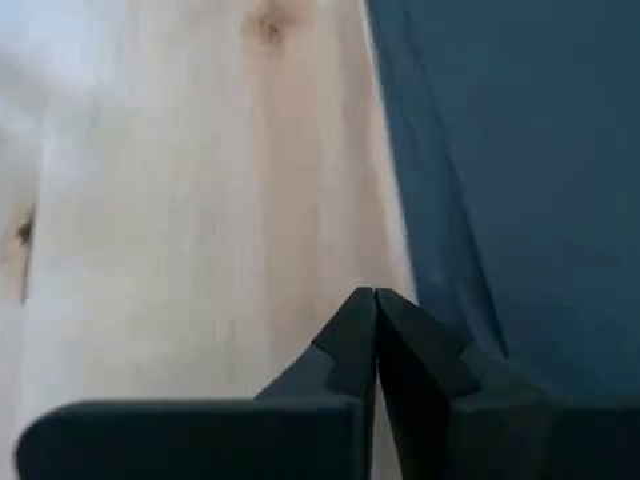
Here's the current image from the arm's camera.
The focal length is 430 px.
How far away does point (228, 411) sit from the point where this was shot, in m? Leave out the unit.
0.034
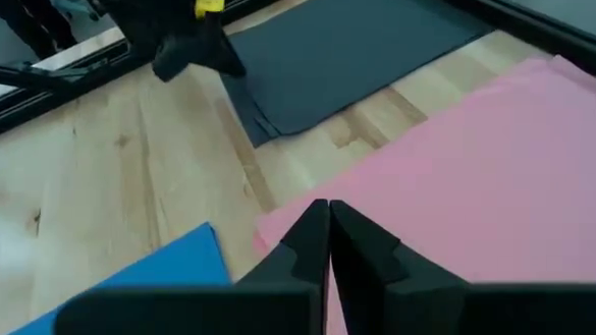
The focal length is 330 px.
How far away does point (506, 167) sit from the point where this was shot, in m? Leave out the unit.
0.257
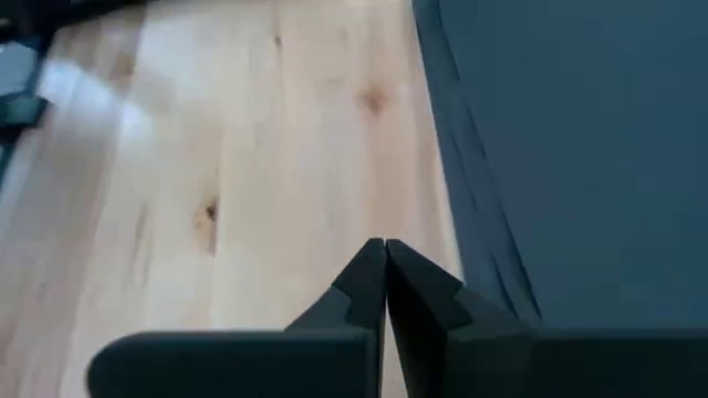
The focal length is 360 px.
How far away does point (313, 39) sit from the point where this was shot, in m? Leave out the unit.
0.247
